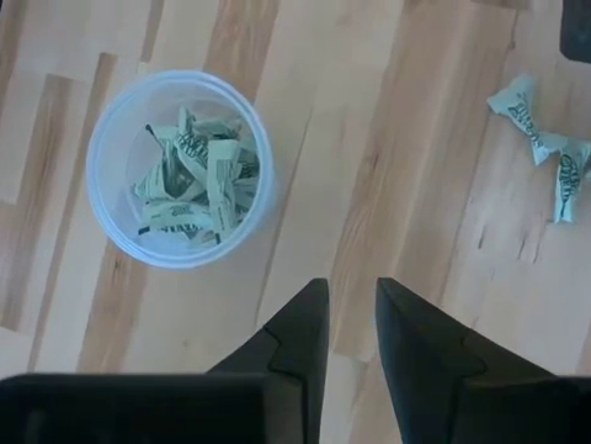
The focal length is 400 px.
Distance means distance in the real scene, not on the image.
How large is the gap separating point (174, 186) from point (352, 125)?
13.0cm

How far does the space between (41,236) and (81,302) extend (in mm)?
65

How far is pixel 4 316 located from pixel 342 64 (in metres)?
0.341

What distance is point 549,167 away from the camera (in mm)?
259

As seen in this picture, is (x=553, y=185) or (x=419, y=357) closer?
(x=419, y=357)

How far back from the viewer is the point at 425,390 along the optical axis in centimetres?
7.0

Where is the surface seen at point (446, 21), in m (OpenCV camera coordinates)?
(0.105, -0.139, 0.272)

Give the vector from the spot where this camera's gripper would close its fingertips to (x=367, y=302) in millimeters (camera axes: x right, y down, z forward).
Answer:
(36, 38, 174)

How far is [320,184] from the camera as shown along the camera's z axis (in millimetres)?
289

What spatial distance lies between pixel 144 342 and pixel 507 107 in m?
0.314

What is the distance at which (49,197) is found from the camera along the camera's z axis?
0.332 meters

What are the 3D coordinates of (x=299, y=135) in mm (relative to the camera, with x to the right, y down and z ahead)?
(3, -63, 292)

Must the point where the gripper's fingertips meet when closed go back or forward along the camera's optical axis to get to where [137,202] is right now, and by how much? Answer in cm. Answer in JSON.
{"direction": "forward", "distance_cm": 13.7}

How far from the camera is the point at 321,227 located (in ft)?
0.949

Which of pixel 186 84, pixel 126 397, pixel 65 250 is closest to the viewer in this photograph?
pixel 126 397

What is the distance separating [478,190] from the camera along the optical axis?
10.55 inches

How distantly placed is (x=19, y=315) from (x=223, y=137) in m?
0.244

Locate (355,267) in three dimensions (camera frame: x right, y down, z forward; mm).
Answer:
(43, 32, 285)

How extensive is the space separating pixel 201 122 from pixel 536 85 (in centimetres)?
22.1

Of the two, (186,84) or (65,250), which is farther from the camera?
(65,250)

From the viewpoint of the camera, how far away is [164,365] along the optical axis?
0.313m

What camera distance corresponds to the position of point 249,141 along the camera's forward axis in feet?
0.812

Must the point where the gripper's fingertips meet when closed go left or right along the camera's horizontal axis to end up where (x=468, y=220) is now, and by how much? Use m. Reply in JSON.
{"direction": "right", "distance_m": 0.104}

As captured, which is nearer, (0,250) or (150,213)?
(150,213)

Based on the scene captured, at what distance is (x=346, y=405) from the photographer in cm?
28.6

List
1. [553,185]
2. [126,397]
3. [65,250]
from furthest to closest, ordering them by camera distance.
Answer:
1. [65,250]
2. [553,185]
3. [126,397]

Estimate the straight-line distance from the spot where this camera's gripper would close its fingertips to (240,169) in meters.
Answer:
0.161
